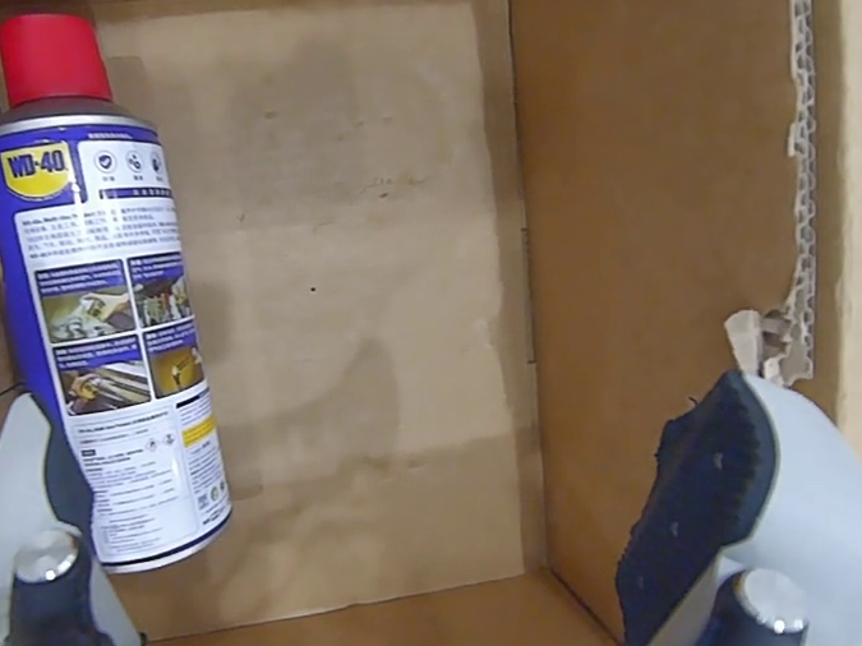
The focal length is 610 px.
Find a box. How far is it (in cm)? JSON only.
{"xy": [483, 37], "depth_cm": 26.4}
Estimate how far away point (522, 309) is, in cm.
29.2
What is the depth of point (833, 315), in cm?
14.1
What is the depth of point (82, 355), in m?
0.201
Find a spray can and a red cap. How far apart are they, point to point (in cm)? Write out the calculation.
Spray can: at (69, 178), depth: about 19.0 cm
Red cap: at (46, 55), depth: about 19.5 cm
Gap in the image plane: about 4.4 cm
Depth gap = 19.5 - 19.0 = 0.5 cm
Total distance = sqrt(gap in the image plane^2 + depth gap^2) = sqrt(4.4^2 + 0.5^2) = 4.4 cm
